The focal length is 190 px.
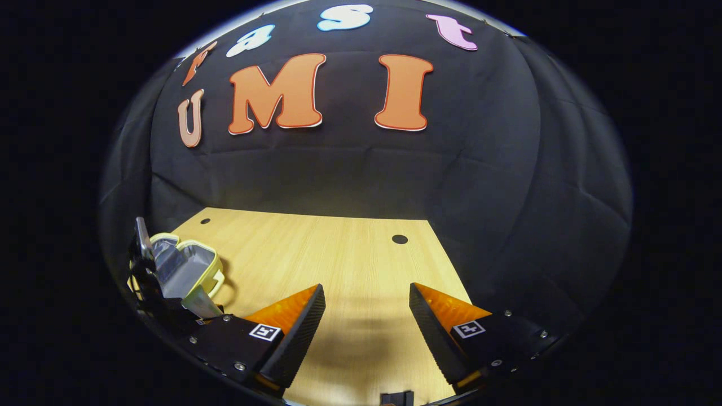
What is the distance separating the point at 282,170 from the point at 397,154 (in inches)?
15.44

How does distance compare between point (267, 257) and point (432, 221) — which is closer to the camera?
point (267, 257)

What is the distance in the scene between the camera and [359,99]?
17.40 inches

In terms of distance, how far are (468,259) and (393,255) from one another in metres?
0.412

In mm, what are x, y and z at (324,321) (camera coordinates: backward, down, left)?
(-285, 254, 75)

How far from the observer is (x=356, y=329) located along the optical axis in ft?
0.896

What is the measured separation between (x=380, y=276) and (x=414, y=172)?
0.387 m

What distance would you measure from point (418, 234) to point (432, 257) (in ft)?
0.405

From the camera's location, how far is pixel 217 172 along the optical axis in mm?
570

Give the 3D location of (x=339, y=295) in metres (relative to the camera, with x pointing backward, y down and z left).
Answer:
(-0.355, 0.218, 0.049)

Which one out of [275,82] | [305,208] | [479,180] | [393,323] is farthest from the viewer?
[305,208]

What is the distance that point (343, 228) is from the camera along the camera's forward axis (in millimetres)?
619

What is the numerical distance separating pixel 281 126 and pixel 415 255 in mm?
610

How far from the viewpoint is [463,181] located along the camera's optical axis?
0.578 metres

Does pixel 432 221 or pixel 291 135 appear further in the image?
pixel 432 221

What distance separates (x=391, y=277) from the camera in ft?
1.341

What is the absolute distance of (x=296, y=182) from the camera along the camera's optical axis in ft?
1.996

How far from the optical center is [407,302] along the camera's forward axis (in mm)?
335

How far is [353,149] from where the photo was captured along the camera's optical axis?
53.5cm

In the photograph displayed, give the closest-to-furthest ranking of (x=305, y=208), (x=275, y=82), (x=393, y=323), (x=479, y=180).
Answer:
1. (x=393, y=323)
2. (x=275, y=82)
3. (x=479, y=180)
4. (x=305, y=208)

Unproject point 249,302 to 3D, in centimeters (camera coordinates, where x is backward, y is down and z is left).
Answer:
(-29.9, 24.4, 25.6)

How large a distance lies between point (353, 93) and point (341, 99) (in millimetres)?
42
